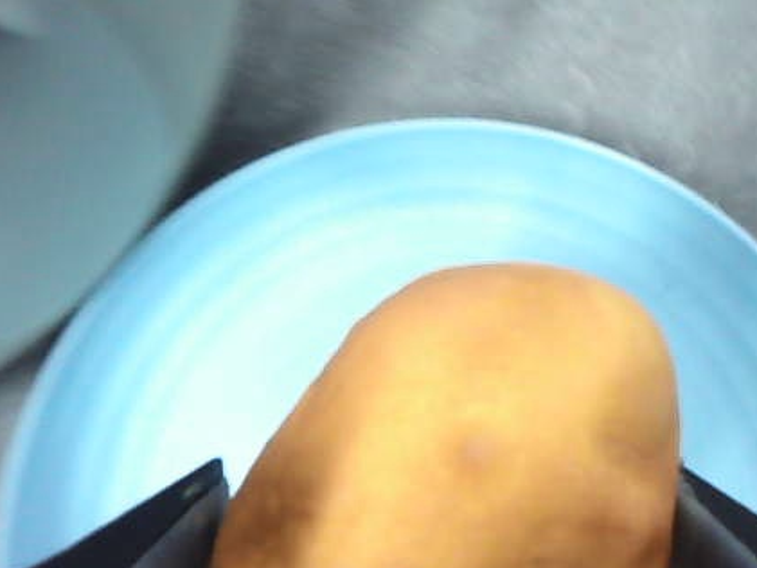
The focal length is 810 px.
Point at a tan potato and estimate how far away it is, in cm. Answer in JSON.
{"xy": [450, 516], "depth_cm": 8.9}
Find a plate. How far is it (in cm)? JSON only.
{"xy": [195, 349], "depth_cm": 20.9}
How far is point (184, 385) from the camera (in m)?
0.209
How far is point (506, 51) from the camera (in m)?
0.231
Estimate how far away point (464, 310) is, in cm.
10.7
